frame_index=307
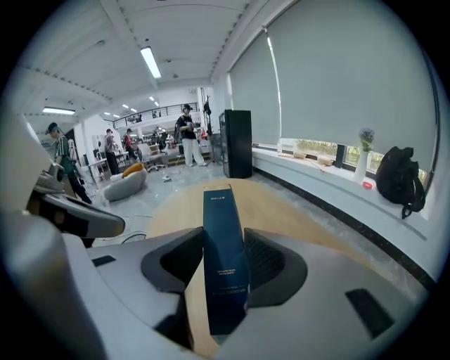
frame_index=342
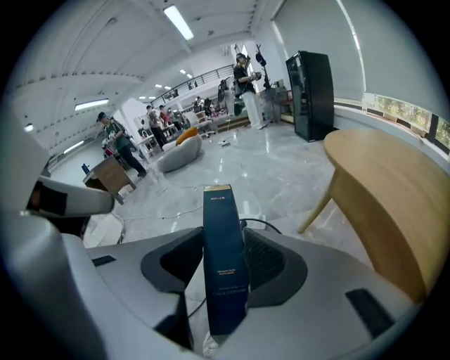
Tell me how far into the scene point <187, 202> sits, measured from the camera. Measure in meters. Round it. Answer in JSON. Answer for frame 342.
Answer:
{"estimate_m": 0.9}
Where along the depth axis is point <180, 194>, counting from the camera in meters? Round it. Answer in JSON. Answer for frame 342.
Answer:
{"estimate_m": 1.0}
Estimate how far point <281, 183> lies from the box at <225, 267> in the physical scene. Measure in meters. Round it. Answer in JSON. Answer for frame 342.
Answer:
{"estimate_m": 0.8}
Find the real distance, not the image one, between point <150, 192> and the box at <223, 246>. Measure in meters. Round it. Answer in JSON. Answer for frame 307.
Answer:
{"estimate_m": 1.9}
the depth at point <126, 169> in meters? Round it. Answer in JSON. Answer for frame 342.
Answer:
{"estimate_m": 3.2}
